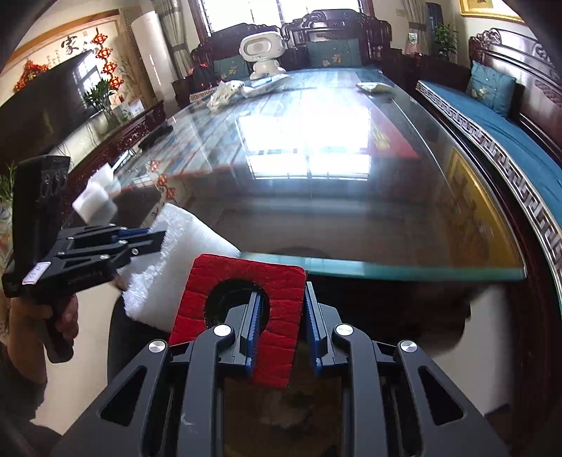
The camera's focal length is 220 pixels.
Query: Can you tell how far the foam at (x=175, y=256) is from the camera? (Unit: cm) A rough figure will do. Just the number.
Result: 15
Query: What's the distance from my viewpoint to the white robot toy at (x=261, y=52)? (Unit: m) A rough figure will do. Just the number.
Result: 0.88
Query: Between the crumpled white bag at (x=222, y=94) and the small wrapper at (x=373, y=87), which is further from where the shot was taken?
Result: crumpled white bag
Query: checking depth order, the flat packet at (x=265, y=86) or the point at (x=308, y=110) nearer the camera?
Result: point at (x=308, y=110)
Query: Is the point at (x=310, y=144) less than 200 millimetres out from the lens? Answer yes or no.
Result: no
